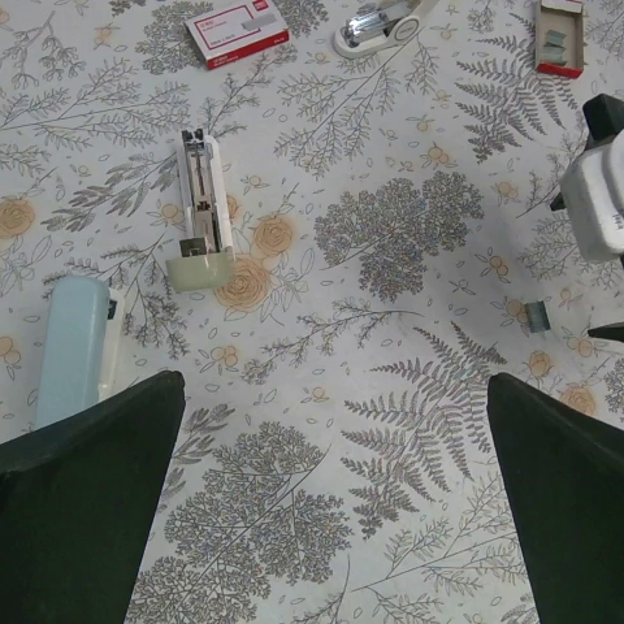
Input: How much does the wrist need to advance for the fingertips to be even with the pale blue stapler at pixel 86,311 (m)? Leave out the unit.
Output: 0.109
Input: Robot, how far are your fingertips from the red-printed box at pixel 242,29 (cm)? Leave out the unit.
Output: 33.6
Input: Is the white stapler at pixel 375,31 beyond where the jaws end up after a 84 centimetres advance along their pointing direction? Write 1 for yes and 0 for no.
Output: 0
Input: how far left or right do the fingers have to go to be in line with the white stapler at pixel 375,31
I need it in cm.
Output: 2.8 to the right
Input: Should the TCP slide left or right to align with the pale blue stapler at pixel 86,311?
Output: left
